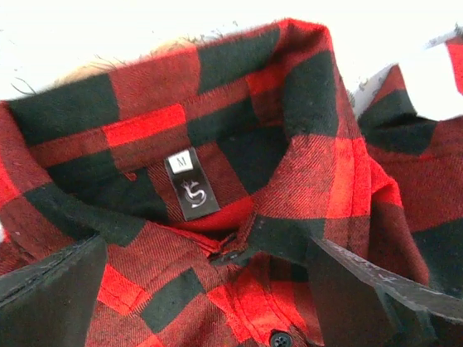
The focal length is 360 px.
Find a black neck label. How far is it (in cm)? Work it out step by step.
Location: (193, 192)
Endpoints: (179, 152), (203, 216)
Size in the image = sqrt((203 - 179)^2 + (216 - 152)^2) = 68 px
True size ≈ 3.4 cm
Depth = focal length * true size / size in the image = 360 * 3.4 / 68 = 18.0 cm
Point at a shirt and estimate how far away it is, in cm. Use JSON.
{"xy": [425, 192], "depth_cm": 17.9}
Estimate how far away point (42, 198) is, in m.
0.139
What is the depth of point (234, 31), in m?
0.174
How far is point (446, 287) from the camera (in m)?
0.164
